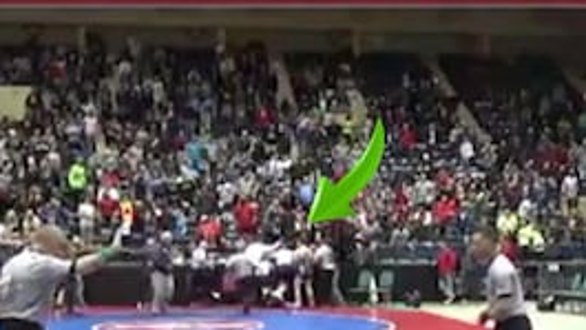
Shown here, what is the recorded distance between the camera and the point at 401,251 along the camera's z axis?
2509cm

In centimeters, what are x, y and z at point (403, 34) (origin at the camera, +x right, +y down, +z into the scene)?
(357, -420, 3908)

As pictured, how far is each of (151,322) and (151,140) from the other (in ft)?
38.2

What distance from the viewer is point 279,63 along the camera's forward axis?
1443 inches

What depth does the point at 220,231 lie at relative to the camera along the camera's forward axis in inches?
991

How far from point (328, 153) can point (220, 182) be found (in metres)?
3.27

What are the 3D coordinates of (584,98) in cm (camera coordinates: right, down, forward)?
(884, -200, 3646)

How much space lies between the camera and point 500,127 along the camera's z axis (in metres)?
34.6

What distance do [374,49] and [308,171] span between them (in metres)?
10.7

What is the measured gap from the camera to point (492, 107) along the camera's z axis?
35750 mm

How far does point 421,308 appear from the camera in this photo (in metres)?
22.7

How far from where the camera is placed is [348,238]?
24990 mm

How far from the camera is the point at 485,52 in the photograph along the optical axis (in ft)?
127

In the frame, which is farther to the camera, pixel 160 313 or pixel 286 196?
pixel 286 196

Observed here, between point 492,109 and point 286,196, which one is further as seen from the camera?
point 492,109

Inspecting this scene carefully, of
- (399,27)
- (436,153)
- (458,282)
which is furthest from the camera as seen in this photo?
(399,27)

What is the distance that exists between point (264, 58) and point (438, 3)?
103 ft

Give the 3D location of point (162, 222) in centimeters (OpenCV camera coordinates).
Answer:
(-271, 120, 2500)

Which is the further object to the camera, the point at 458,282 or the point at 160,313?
the point at 458,282

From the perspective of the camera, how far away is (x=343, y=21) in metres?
36.2

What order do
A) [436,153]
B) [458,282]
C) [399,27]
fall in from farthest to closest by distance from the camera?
[399,27], [436,153], [458,282]

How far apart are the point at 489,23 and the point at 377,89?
4.02 metres

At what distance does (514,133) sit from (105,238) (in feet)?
48.9
